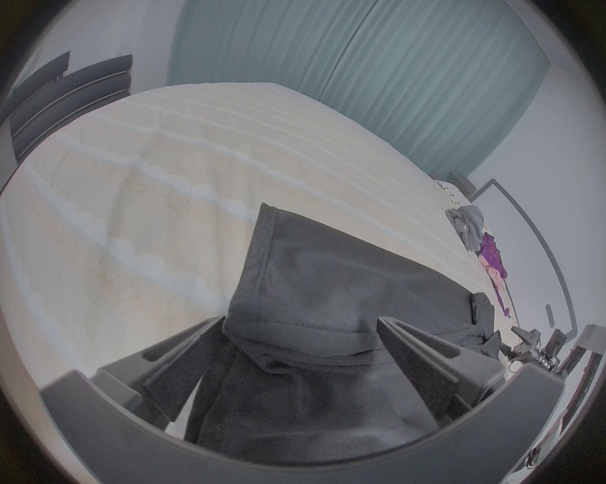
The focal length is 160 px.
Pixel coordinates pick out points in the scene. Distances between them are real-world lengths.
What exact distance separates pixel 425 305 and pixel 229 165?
10.96 inches

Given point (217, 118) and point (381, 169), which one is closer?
point (217, 118)

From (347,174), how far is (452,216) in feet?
1.948

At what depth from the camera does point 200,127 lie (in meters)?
0.183

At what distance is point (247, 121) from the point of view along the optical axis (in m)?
0.247

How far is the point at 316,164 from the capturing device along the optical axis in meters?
0.244

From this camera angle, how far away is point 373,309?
12.8cm

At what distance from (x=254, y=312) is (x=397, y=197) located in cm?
36.1

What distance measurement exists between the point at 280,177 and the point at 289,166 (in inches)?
1.35

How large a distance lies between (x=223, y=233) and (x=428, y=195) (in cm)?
74.1

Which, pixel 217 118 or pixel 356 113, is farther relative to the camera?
pixel 356 113

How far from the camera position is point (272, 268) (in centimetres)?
11.4

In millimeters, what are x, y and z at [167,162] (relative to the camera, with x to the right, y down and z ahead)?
(-136, -81, 126)

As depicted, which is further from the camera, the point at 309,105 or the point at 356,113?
the point at 356,113

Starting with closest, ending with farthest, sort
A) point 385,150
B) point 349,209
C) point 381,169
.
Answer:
point 349,209 → point 381,169 → point 385,150

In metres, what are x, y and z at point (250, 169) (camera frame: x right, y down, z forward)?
(-0.059, -0.083, 0.171)

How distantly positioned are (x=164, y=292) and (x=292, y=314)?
8.0 cm

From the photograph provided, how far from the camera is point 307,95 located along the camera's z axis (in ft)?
3.503

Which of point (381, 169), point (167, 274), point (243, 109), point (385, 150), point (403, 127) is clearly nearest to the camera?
point (167, 274)

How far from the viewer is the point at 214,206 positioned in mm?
125

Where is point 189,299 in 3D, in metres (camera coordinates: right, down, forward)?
(-0.067, 0.034, 0.082)

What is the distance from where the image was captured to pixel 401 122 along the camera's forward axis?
1.084 meters

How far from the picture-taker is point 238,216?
131mm
